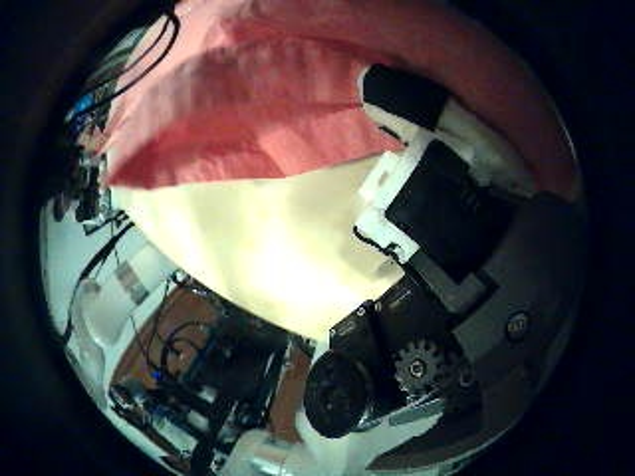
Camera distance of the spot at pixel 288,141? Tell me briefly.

Maybe 7.8 cm.

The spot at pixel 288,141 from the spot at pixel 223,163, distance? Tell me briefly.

Approximately 5.5 cm.

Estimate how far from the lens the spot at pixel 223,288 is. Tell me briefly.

Approximately 19.7 cm.

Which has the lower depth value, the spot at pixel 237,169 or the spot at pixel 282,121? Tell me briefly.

The closer one is the spot at pixel 282,121.

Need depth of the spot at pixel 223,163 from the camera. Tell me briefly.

Estimated at 9.4 cm.

